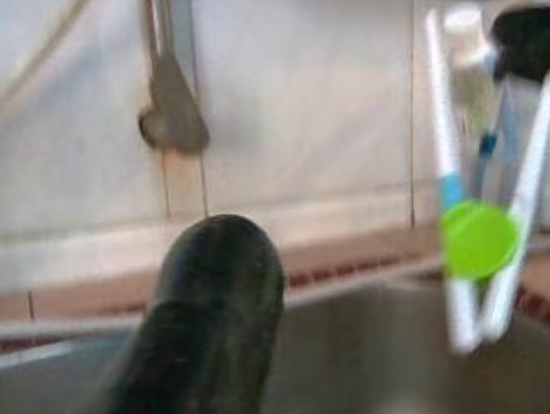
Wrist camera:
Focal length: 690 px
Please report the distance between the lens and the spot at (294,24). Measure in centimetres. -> about 53.8 cm
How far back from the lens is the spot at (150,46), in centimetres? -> about 47.6 cm
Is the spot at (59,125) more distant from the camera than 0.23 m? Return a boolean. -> true
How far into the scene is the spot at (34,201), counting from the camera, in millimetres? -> about 493 mm
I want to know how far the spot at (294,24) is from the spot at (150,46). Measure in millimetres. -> about 121 mm
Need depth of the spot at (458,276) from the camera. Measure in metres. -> about 0.192 m
